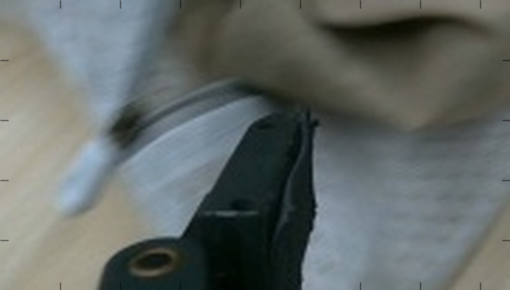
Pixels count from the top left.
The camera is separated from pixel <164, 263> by 7.1 centimeters.
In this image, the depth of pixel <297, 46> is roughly 11.4 centimeters.
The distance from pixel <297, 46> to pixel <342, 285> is 6.4 centimeters.
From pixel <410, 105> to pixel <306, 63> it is 2.2 centimeters.
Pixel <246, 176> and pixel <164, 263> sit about 1.5 centimeters from each other.
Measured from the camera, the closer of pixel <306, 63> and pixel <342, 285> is pixel <306, 63>.
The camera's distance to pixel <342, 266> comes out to 15.0 centimeters.
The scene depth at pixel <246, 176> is 8.0 centimeters.
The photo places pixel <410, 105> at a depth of 11.6 centimeters.
